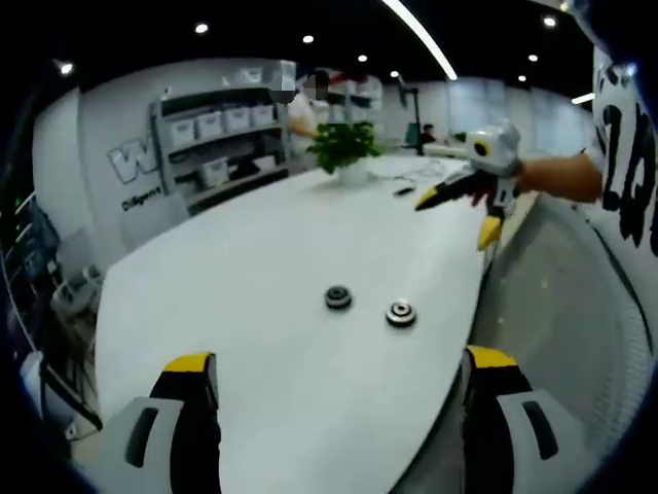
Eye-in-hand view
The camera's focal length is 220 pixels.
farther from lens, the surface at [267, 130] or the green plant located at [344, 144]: surface at [267, 130]
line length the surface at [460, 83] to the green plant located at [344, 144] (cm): 493.2
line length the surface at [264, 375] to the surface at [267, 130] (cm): 303.5
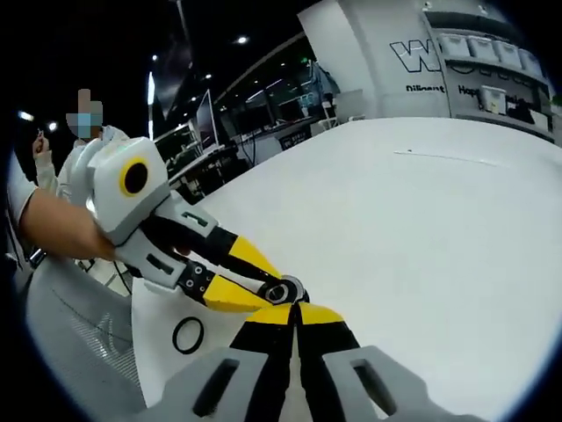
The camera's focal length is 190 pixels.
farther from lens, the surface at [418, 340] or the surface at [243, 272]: surface at [243, 272]
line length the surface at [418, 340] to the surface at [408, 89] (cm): 254.6
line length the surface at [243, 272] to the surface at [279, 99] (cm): 408.5
